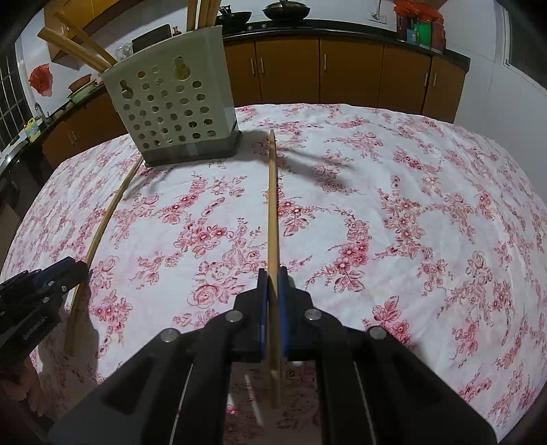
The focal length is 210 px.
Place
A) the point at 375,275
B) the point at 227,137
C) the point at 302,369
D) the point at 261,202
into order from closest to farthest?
the point at 302,369
the point at 375,275
the point at 261,202
the point at 227,137

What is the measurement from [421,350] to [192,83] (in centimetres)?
27.4

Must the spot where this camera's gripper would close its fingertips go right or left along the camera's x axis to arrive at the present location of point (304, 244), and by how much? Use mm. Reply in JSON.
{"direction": "right", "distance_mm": 22}

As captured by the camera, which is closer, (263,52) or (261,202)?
(261,202)

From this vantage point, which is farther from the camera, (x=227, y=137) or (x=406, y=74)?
(x=406, y=74)

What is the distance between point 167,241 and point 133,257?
0.036 metres

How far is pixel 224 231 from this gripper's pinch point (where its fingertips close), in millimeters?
57

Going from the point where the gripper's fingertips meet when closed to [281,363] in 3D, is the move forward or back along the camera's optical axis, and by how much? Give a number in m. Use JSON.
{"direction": "back", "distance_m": 0.030}

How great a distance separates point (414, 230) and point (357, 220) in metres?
0.051

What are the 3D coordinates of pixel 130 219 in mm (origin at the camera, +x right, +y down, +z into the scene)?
(-143, -4, 178)

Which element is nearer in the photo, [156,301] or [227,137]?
[156,301]

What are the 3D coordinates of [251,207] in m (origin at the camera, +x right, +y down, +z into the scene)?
(-0.017, -0.013, 0.172)

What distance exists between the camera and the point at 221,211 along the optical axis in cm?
17.2

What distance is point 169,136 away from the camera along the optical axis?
0.202 m

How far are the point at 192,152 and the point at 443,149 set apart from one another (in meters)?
0.345

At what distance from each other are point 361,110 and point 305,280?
11.90 inches

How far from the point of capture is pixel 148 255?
0.151 meters

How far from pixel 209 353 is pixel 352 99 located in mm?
1500

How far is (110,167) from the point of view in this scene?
0.256 meters

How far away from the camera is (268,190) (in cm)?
18.3

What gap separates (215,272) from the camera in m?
0.139

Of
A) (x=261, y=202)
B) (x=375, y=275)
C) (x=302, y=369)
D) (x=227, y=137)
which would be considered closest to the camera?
(x=302, y=369)

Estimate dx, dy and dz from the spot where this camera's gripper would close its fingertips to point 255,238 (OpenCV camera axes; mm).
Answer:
(-13, -25, 23)

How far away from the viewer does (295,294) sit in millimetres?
93

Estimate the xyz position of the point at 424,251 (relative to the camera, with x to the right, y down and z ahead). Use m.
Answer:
(0.116, 0.022, 0.129)

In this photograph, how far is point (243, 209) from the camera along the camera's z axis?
172 mm

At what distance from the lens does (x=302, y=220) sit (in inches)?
6.28
